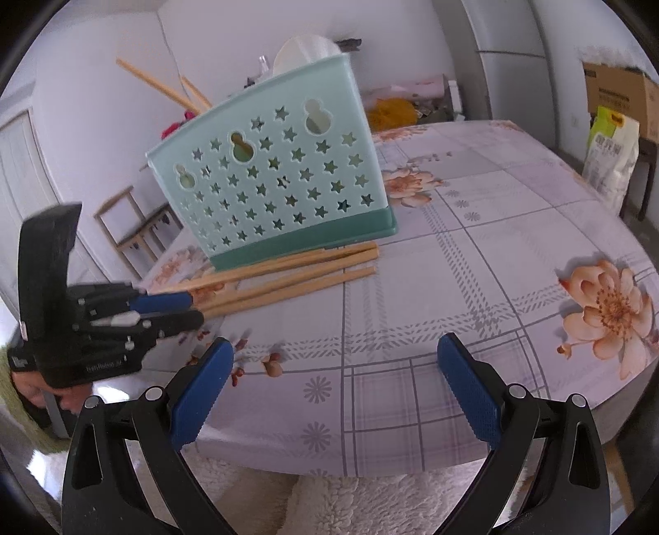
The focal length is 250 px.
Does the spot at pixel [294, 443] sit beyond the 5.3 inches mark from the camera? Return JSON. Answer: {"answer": false}
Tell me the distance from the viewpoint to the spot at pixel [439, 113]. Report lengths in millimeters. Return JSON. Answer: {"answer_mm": 1489}
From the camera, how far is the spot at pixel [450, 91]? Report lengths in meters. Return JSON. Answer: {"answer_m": 1.396}
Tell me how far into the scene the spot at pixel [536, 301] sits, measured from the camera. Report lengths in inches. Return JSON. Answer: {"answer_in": 4.2}
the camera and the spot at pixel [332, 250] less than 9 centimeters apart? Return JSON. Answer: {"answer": false}
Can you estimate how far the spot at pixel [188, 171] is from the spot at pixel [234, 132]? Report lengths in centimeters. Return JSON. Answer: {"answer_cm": 5.3}
